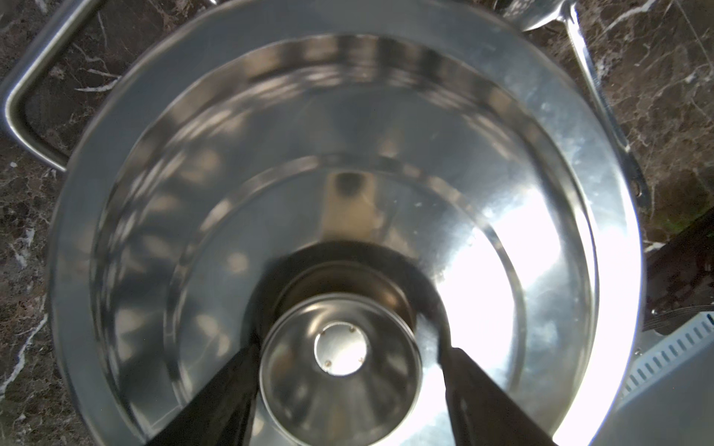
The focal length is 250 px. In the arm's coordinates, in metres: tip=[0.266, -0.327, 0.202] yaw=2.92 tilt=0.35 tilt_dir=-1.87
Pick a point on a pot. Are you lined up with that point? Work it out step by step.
Pot: at (427, 231)
Where the gripper would land: (351, 357)
Offset right in the image ≈ 0.033 m
Offset up in the image ≈ 0.042 m
Image right, in the arm's axes = (cos(yaw), sin(yaw)) = (cos(2.92), sin(2.92)) = (-0.976, 0.220)
Image up, in the arm's axes = (-sin(yaw), cos(yaw)) = (-0.220, -0.976)
Move = offset right · image right + offset up · image up = 0.033 · (-0.976, 0.220) + 0.042 · (-0.220, -0.976) = (-0.041, -0.034) m
Target = tip + move = (0.266, -0.327) + (-0.041, -0.034) = (0.225, -0.361) m
Length of the move = √((-0.041)² + (-0.034)²) = 0.053 m
Lined up (within 0.02 m)? 0.053 ≥ 0.02, so no
